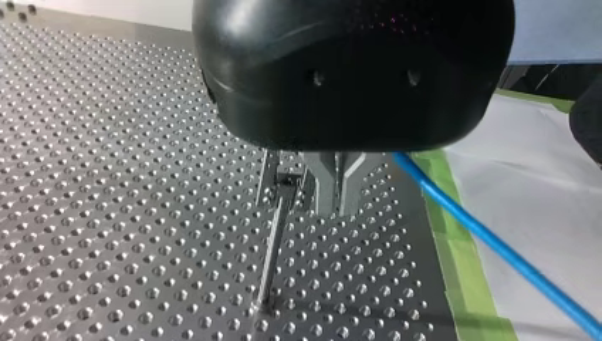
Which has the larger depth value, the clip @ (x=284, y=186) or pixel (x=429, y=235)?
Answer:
Pixel (x=429, y=235)
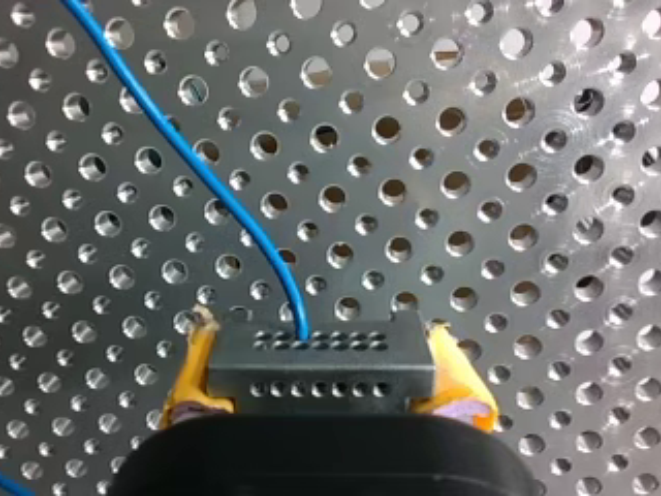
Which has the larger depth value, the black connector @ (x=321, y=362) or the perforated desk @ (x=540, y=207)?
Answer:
The perforated desk
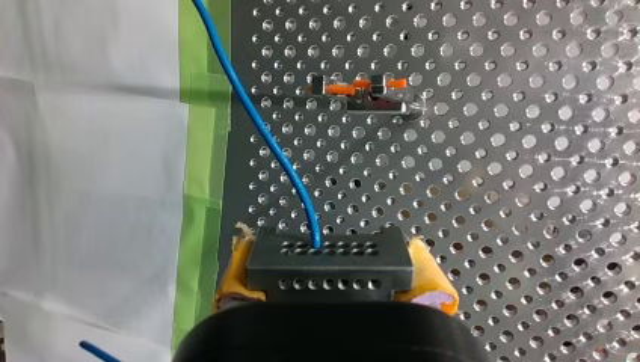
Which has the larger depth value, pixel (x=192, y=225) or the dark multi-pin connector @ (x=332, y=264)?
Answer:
Pixel (x=192, y=225)
